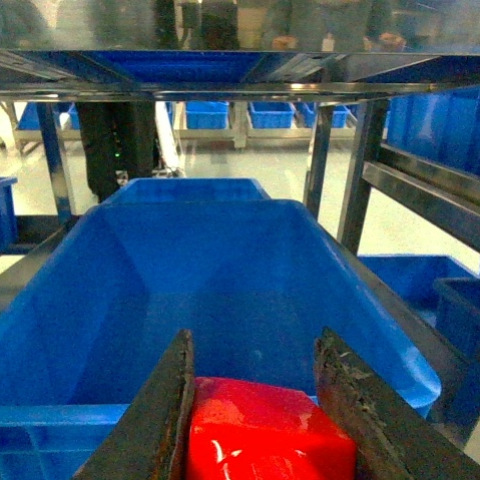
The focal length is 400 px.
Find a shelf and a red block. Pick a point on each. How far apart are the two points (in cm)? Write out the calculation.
Shelf: at (412, 191), depth ≈ 78.3 cm
Red block: at (267, 432), depth ≈ 7.2 cm
Difference in the image plane ≈ 40.2 cm
Depth difference = 78.3 − 7.2 = 71.1 cm
Total distance = √(difference in the image plane² + depth difference²) = √(40.2² + 71.1²) = 81.7 cm
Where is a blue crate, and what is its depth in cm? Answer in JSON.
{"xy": [92, 332], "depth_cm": 54.0}
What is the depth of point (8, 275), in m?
0.699
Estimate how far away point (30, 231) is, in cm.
110.9
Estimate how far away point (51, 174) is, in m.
1.035
